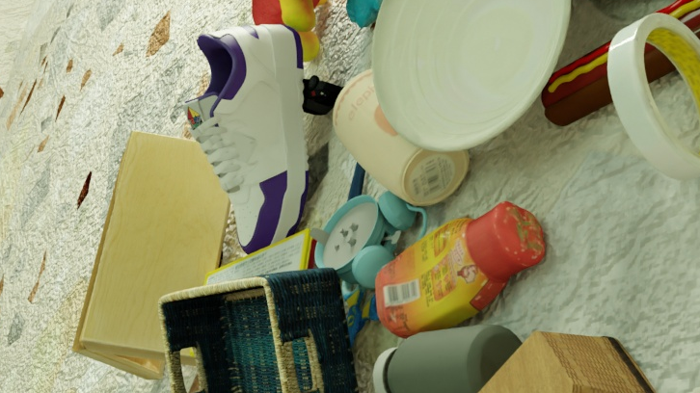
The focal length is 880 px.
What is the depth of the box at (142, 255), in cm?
100.3
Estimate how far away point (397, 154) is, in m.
0.67
